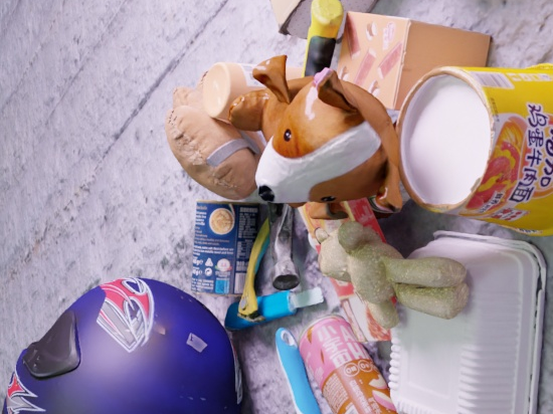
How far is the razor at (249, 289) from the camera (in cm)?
103.8
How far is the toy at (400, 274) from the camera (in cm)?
74.9
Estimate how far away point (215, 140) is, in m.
1.024
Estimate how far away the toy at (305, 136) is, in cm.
73.4
